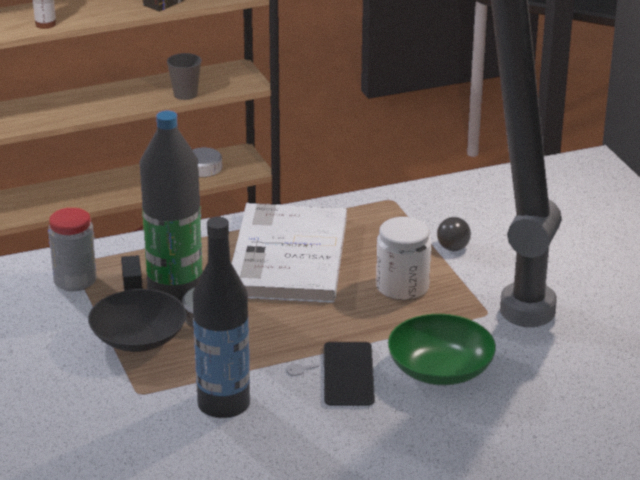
Say which is nearer to the lens: the surface at (591,2) or the jar at (72,249).
Options: the surface at (591,2) | the jar at (72,249)
the jar at (72,249)
Who is nearer to the camera, the surface at (124,228) or the surface at (163,325)?
Options: the surface at (163,325) | the surface at (124,228)
the surface at (163,325)
How far away from the viewer does the bowl at (137,319) sit?
Options: 2.8 feet | 4.8 feet | 8.5 feet
8.5 feet
Please tell me whether the surface at (500,189) or the surface at (180,318) is farther from the camera.
Options: the surface at (500,189) | the surface at (180,318)
the surface at (500,189)
Please report the distance between the lens and the surface at (123,284).
Options: 8.7 feet | 4.0 feet
8.7 feet
At what distance from the camera does the surface at (151,414) appear?
Options: 3.8 feet | 2.6 feet | 7.8 feet | 5.5 feet
7.8 feet
